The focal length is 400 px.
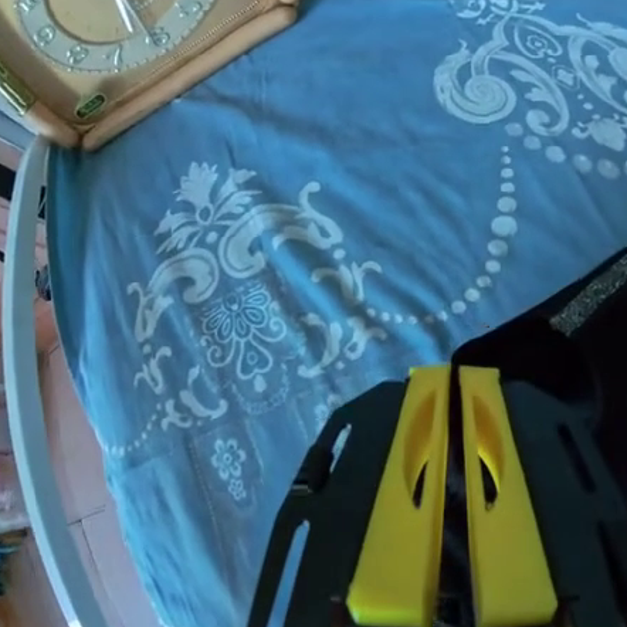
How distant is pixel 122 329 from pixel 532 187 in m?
0.589

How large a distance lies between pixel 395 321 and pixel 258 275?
18.7cm

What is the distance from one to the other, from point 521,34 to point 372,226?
0.367 m

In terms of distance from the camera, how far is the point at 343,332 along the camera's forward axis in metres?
0.455

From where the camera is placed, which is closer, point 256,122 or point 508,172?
point 508,172

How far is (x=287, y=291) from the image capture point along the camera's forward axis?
495mm

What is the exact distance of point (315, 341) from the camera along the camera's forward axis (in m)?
0.466

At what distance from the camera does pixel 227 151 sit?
0.592 metres

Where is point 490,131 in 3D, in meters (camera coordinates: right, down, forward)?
(0.199, -0.234, 0.440)

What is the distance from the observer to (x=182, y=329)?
548 mm

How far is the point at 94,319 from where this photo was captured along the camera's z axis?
0.623 metres

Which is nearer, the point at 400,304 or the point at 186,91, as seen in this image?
the point at 400,304

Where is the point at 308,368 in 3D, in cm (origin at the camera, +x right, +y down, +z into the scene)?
(-0.7, 6.1, 46.3)

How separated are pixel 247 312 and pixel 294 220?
0.127 meters

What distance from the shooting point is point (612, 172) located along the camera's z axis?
1.210 ft

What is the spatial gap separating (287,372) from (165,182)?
0.384 metres

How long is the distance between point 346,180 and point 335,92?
6.16 inches

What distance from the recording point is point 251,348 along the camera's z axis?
1.638 feet

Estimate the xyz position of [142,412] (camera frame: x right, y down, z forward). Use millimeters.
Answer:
(-248, 126, 548)

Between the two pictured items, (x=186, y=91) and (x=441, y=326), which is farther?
(x=186, y=91)

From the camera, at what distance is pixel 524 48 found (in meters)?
0.448
